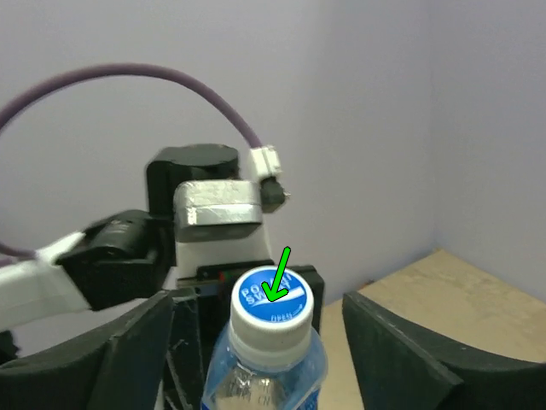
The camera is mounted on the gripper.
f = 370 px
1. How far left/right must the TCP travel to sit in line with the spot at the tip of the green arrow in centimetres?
0.5 cm right.
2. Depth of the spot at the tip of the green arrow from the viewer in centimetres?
About 13.1 cm.
